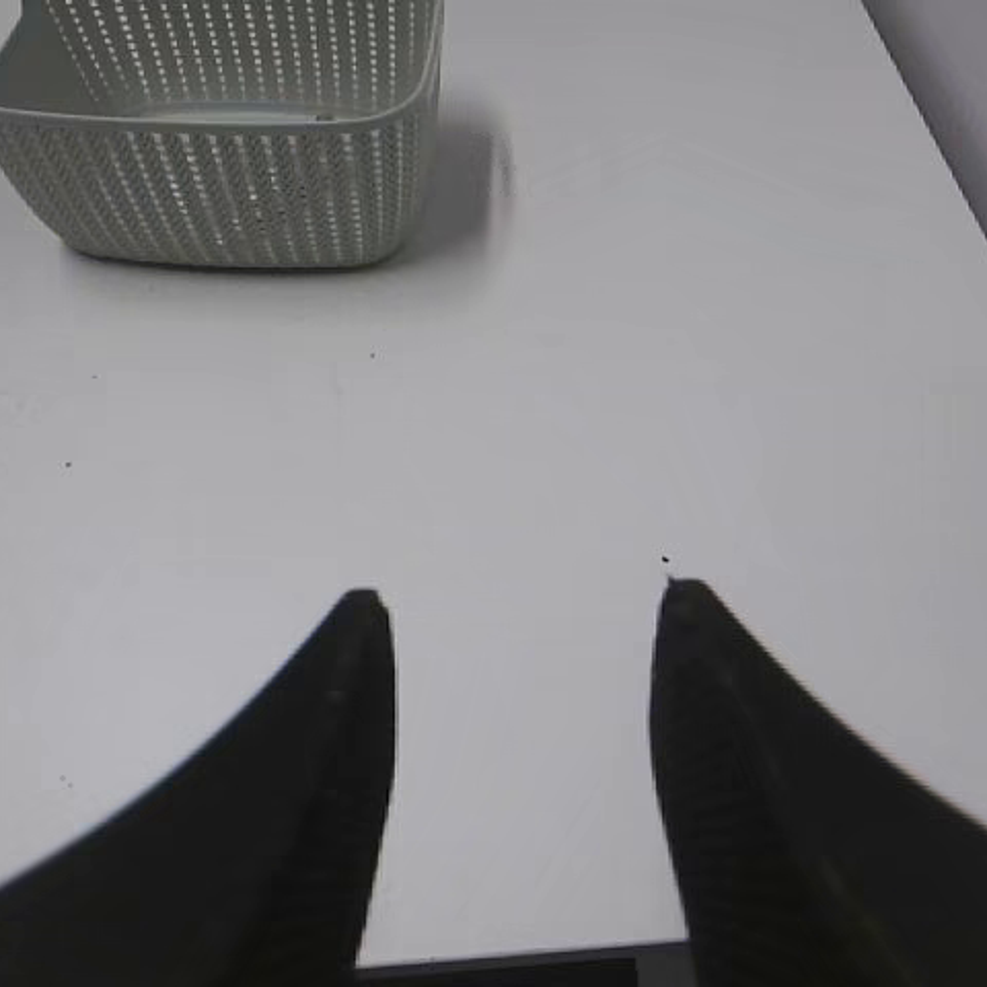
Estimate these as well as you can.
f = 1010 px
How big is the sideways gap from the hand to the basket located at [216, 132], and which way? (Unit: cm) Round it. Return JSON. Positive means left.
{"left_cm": 12}
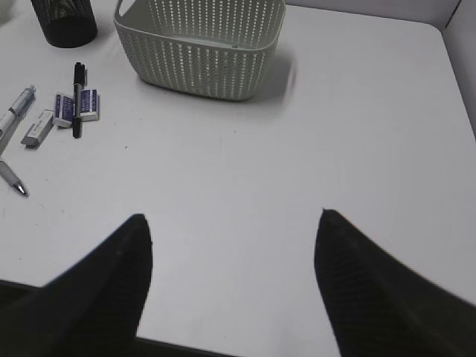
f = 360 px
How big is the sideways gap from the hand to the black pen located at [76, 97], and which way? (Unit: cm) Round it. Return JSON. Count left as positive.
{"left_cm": 20}
